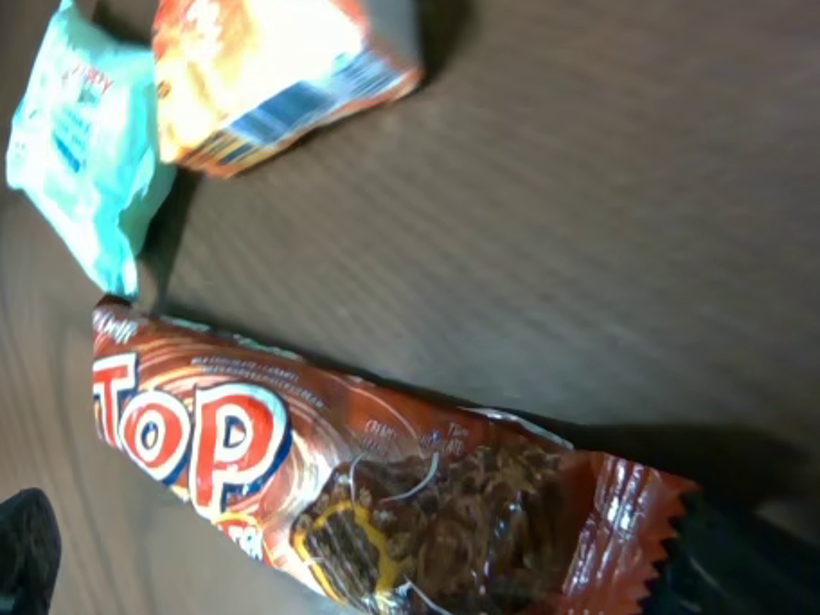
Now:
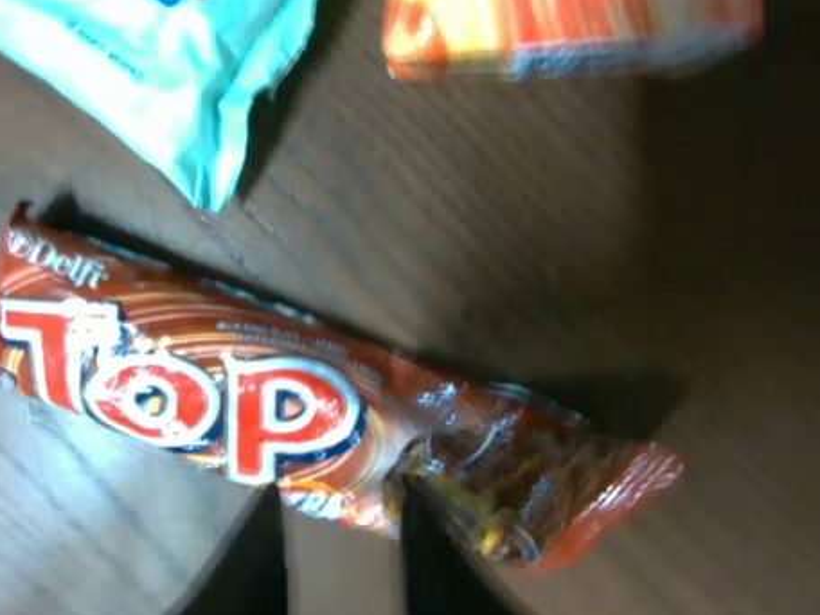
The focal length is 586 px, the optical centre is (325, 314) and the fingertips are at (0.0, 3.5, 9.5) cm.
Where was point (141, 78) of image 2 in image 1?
[73, 218]
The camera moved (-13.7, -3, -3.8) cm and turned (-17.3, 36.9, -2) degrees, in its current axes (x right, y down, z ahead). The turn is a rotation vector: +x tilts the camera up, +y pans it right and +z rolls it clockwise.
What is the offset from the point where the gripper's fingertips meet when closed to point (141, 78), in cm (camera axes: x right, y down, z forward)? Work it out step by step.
In image 1: (73, 218)
Lens distortion: small
Without the rotation = (73, 218) rotated by (17.3, -36.9, 2) degrees = (-840, -221)
Shift in x = -840 - 141 = -981 px
Pixels from centre = -840 - 325 = -1165 px
Depth = (focal length * move right - pixels from centre * move ahead) / shift = (586 * (-13.7) - (-1165) * (-3.8)) / (-981) = (-8028.2 - 4427) / (-981) = -12455.2 / (-981) = 12.7 cm
Right of the camera = (x - centre x) * depth / focal length = (141 - 325) * 12.7 / 586 = -4.0 cm
Down from the camera = (y - centre y) * depth / focal length = (78 - 314) * 12.7 / 586 = -5.1 cm
From the fingertips = (right, down, depth) - fingertips = (-4.0, -5.1, 12.7) - (0.0, 3.5, 9.5) = (-4.0, -8.6, 3.2) cm
If I closed now, would that point be between the fingertips? no
